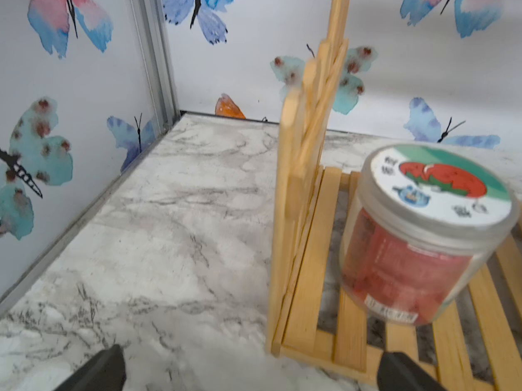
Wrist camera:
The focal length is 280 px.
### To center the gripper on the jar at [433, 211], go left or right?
right

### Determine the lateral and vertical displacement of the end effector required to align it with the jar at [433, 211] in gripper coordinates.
right: 94 mm, then up: 20 mm

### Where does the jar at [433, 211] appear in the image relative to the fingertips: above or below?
above

